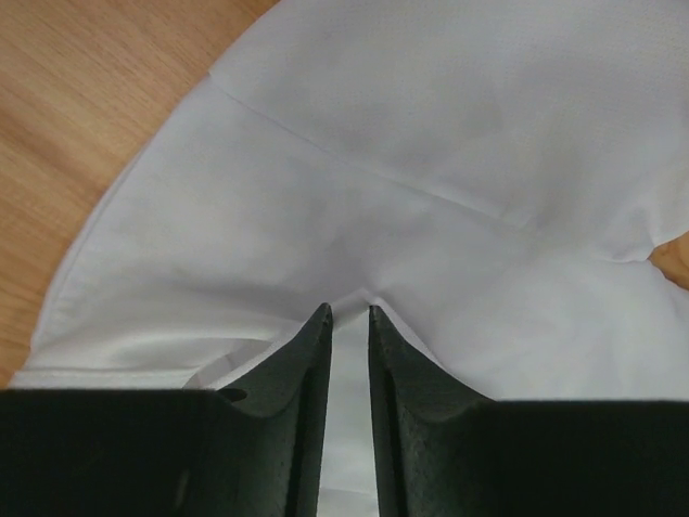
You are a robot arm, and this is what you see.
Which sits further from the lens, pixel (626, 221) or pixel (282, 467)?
pixel (626, 221)

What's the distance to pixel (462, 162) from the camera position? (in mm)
156

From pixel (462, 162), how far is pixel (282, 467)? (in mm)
130

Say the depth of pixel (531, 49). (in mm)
140

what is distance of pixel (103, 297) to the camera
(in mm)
152

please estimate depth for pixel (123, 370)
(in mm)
145

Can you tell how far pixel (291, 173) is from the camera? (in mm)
147

